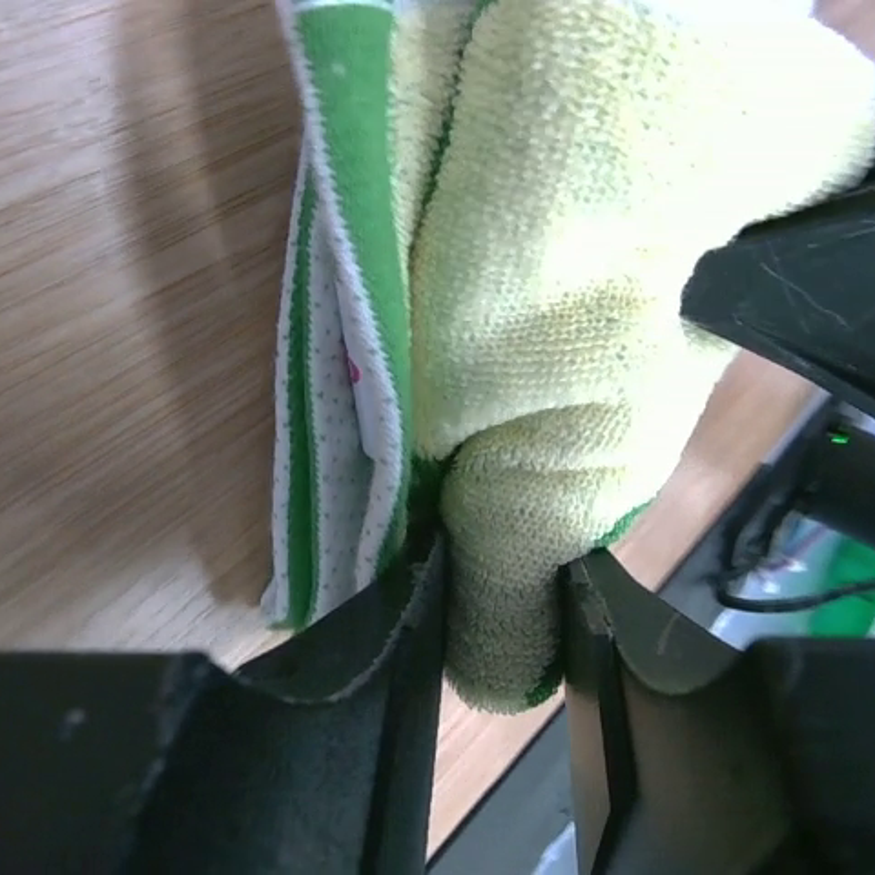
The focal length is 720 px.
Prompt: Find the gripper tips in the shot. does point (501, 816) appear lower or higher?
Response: In the shot, point (501, 816) appears lower than the gripper tips.

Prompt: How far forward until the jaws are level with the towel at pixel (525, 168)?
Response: 0.8 cm or so.

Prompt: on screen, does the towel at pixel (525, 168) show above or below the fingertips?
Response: The towel at pixel (525, 168) appears above the fingertips in the image.

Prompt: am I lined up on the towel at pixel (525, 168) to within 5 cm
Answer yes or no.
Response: No

